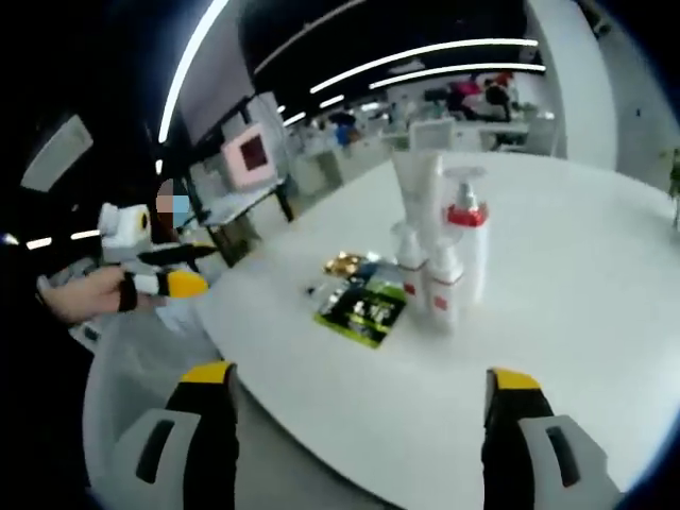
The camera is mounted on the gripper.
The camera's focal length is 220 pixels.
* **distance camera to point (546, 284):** 22.8 cm
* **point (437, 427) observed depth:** 15.7 cm
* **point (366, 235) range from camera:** 48.4 cm
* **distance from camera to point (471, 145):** 183.4 cm
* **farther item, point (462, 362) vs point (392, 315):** Point (392, 315)
